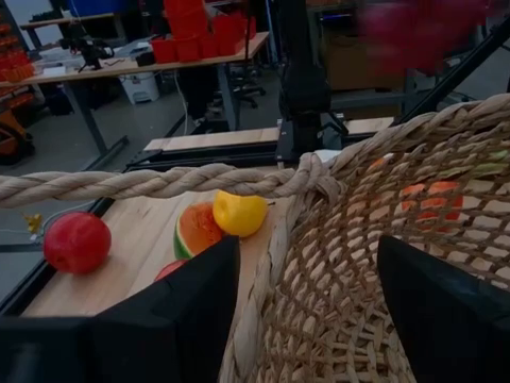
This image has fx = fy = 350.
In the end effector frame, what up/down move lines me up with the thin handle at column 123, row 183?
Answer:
1.8 centimeters up
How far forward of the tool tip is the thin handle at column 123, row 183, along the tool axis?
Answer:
1.7 centimeters
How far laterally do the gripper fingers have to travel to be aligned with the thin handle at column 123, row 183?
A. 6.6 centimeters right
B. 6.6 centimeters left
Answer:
B. 6.6 centimeters left
